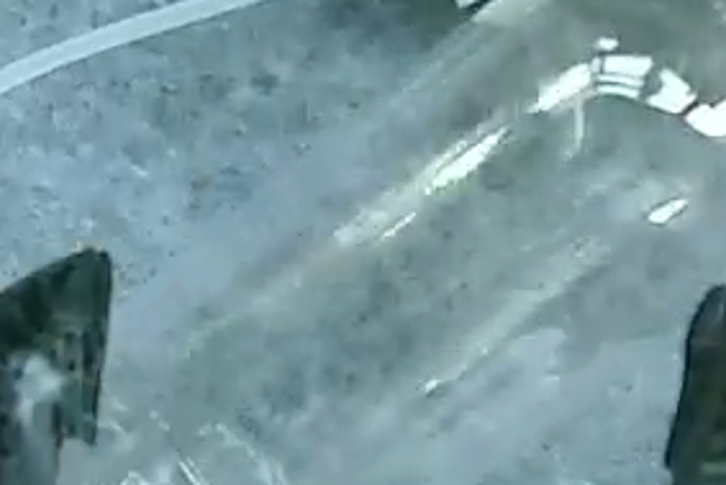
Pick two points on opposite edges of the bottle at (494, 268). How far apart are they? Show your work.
Physical size ≈ 4.4 cm
Edge pixels: (367, 111), (584, 378)
Size in the image = √((584 - 367)² + (378 - 111)²) = 344 px
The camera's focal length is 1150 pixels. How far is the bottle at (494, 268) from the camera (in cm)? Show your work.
Depth = focal length · physical size / size in the image = 1150 · 4.4 / 344 = 14.7 cm
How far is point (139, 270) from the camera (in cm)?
16.4
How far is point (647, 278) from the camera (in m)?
0.146
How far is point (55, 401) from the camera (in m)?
0.105
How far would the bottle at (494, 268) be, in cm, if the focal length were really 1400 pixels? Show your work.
Depth = focal length · physical size / size in the image = 1400 · 4.4 / 344 = 17.9 cm
